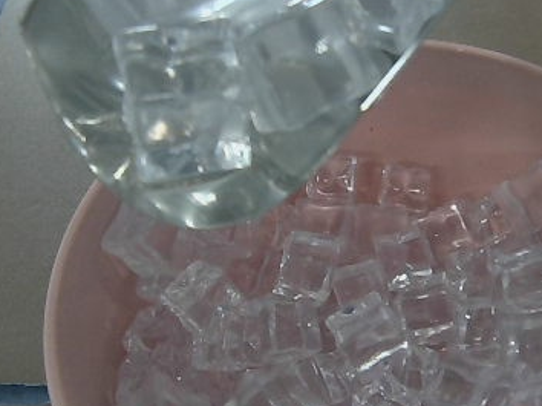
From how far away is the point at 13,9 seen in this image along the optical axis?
1.564ft

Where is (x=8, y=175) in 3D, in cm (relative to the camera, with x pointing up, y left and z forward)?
(1.4, 13.3, 38.5)

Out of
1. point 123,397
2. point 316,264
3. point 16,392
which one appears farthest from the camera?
point 16,392

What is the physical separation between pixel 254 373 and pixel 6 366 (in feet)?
0.441

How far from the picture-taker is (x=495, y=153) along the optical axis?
0.276m

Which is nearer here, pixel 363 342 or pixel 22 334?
pixel 363 342

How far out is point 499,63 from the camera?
0.259m

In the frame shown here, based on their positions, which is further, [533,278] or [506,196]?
[506,196]

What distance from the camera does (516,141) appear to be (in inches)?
10.61

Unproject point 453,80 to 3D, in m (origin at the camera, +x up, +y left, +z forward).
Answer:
(0.047, -0.070, 0.269)

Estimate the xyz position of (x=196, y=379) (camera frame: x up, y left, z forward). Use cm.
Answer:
(-5.8, 2.4, 23.7)

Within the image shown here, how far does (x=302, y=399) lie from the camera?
227 mm

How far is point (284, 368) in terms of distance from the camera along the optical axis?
0.767 ft

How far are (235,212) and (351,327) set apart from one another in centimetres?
7.4

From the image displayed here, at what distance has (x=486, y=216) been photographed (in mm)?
260

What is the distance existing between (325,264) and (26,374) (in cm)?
14.1

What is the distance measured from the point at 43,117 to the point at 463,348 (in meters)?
0.278

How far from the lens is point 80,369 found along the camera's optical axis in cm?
20.7

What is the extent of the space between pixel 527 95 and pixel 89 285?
16.8cm

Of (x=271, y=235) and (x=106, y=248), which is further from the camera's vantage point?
(x=271, y=235)

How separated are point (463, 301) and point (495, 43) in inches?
8.92

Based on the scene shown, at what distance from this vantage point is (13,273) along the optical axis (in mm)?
345

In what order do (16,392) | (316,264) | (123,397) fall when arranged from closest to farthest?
(123,397)
(316,264)
(16,392)
